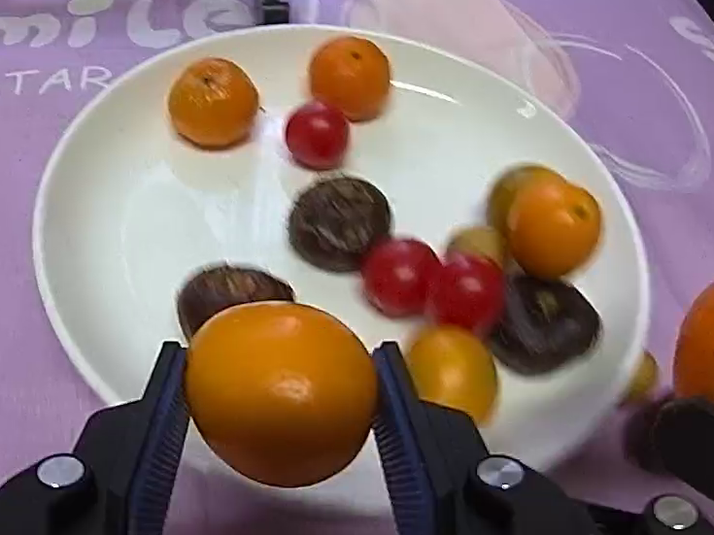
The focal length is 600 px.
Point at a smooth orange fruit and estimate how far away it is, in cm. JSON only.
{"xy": [282, 394], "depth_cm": 10.0}
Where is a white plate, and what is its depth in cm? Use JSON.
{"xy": [112, 234], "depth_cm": 24.2}
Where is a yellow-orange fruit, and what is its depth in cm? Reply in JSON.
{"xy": [452, 370], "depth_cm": 17.6}
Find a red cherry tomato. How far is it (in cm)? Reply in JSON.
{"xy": [316, 136], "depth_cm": 27.0}
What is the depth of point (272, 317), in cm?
11.0
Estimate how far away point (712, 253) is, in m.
0.27
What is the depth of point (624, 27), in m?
0.41
